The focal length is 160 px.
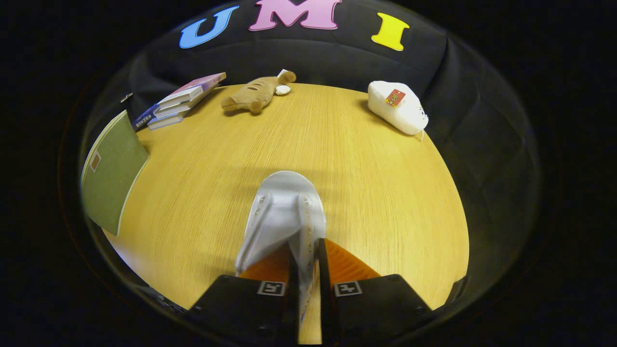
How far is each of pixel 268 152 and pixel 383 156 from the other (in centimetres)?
22.4

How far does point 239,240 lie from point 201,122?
369 mm

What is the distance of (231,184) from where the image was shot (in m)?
0.22

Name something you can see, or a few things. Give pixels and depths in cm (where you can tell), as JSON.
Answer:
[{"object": "soft white pouch", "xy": [397, 106], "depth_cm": 29.1}, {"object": "green book", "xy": [111, 173]}, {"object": "white shoe", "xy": [284, 217], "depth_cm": 16.6}, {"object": "brown plush toy", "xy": [255, 94], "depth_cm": 31.5}]

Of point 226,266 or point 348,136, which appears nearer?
point 226,266

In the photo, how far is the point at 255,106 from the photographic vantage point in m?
0.32

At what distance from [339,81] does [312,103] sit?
29.7 centimetres

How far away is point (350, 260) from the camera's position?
0.10 meters

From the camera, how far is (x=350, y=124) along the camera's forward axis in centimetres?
35.3

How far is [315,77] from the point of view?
0.53m

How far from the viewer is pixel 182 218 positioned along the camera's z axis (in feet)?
0.57

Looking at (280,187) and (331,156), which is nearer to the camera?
(280,187)

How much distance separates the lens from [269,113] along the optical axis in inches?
13.73

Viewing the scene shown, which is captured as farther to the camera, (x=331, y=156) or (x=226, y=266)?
(x=331, y=156)

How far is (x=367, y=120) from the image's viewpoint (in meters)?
0.38

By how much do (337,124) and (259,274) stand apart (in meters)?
0.36

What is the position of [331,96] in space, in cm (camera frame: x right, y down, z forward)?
(6.1, -31.5, 45.2)

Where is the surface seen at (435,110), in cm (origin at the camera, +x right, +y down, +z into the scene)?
(62.2, -40.8, 54.5)
